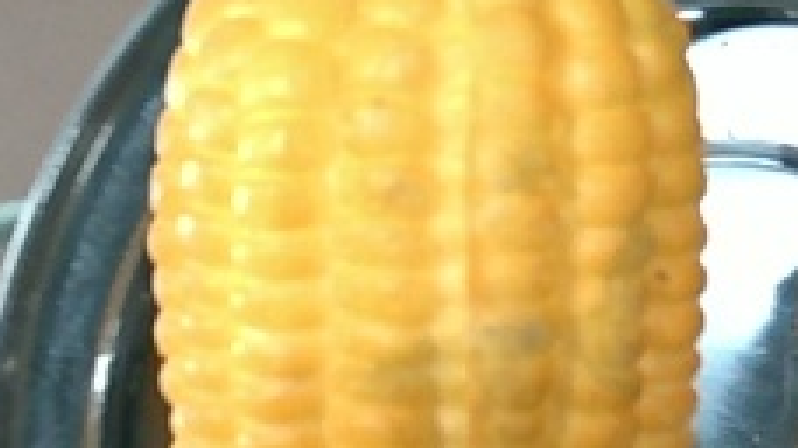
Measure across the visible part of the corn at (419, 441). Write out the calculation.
Actual size ≈ 4.6 cm
Opposite edges: (173, 441), (691, 441)
Apparent size = 691 − 173 = 518 px
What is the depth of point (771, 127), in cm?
28.5
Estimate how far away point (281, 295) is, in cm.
11.0
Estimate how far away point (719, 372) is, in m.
0.301
